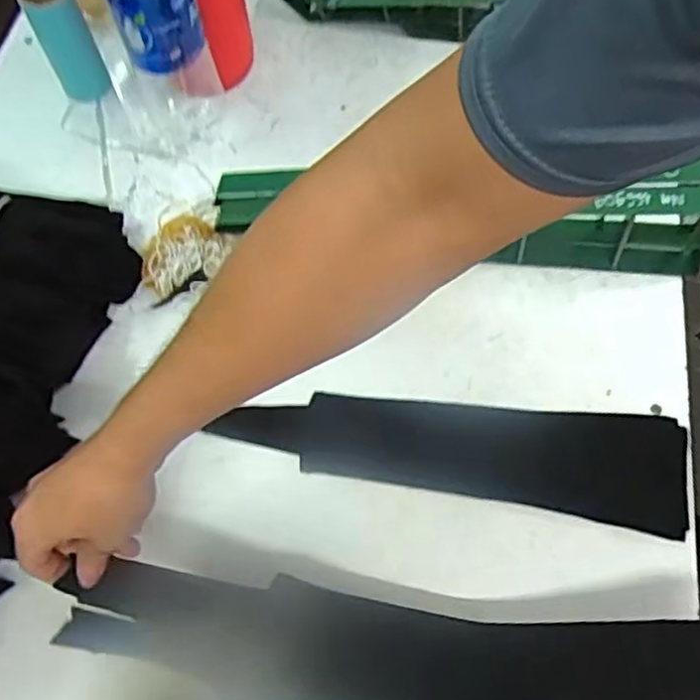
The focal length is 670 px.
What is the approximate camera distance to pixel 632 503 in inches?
23.03

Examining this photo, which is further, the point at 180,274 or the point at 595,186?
the point at 180,274

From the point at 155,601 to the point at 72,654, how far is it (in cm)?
12.4

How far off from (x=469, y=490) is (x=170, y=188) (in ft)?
1.537

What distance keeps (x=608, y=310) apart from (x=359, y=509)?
32.2cm

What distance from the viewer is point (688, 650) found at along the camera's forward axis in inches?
18.53

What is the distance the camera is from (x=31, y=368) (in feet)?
1.963

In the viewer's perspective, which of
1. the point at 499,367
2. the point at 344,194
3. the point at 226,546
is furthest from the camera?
the point at 499,367

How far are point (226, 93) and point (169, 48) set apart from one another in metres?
0.165

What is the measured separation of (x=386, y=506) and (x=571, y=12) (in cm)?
46.2

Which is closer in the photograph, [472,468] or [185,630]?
[185,630]

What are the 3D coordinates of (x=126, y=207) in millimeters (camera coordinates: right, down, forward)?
(-251, -161, 765)

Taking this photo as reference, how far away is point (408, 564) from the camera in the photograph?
1.907ft

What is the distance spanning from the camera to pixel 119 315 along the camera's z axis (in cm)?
70.2

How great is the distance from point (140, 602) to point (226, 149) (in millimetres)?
512

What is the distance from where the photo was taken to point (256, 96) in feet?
2.731

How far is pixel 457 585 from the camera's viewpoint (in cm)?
56.9

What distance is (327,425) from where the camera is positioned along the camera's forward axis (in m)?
0.636

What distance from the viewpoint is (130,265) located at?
67.9 cm

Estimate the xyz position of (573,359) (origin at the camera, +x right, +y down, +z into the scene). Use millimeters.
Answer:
(219, 10, 654)

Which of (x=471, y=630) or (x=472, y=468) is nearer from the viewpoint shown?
(x=471, y=630)

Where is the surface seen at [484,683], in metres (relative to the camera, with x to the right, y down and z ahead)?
(0.097, 0.242, 0.489)

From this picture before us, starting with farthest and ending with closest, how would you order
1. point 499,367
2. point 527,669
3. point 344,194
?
point 499,367, point 527,669, point 344,194
